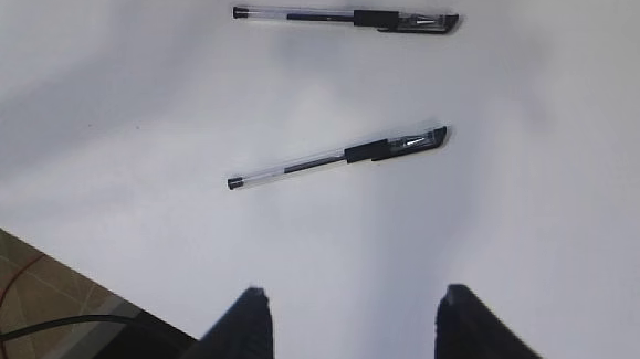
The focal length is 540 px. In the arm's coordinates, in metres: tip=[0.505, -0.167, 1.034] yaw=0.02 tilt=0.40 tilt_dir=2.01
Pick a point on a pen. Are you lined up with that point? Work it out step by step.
Pen: pixel (387, 148)
Where the gripper would land: (405, 203)
Error right in the picture ≈ -0.011 m
Error up in the picture ≈ 0.036 m
Picture right, in the arm's axes = (cos(yaw), sin(yaw)) = (cos(0.02), sin(0.02)) = (1.000, 0.020)
Picture up, in the arm's axes = (-sin(yaw), cos(yaw)) = (-0.020, 1.000)
Move = error right * picture right + error up * picture up = -0.011 * (1.000, 0.020) + 0.036 * (-0.020, 1.000) = (-0.012, 0.036) m
New position = tip + move = (0.505, -0.167) + (-0.012, 0.036) = (0.493, -0.131) m
Distance to move = sqrt((-0.012)^2 + 0.036^2) = 0.038 m
Lined up (within 0.02 m)? 0.038 >= 0.02, so no
